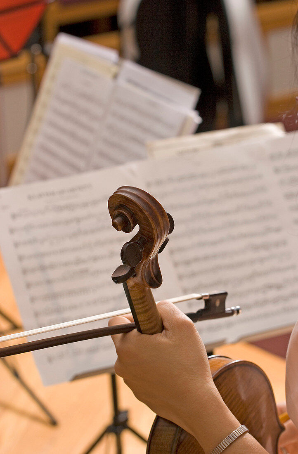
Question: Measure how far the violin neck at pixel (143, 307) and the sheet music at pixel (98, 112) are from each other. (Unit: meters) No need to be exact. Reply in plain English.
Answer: The distance from the violin neck at pixel (143, 307) to the sheet music at pixel (98, 112) is 0.8 meters.

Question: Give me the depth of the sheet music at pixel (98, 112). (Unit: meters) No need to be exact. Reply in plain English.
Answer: The z-distance from the camera to the sheet music at pixel (98, 112) is 1.6 meters.

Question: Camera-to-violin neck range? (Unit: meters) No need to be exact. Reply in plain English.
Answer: The violin neck appears at a camera distance of 0.9 meters.

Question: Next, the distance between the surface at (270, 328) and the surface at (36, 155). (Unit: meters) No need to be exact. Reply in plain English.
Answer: The distance from the surface at (270, 328) to the surface at (36, 155) is 0.7 meters.

